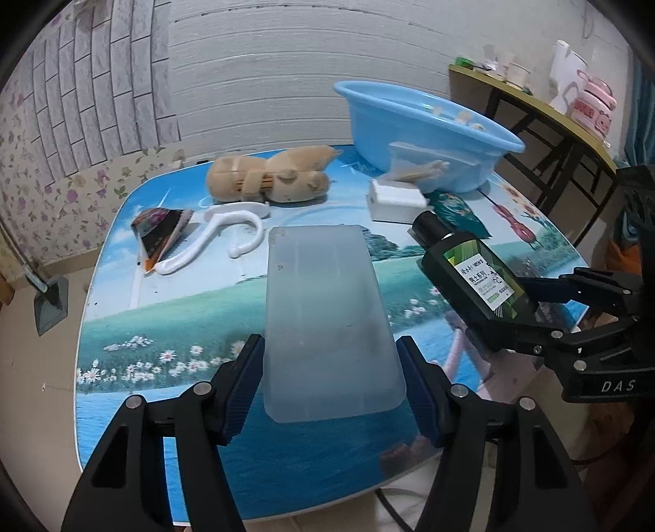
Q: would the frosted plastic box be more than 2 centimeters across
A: yes
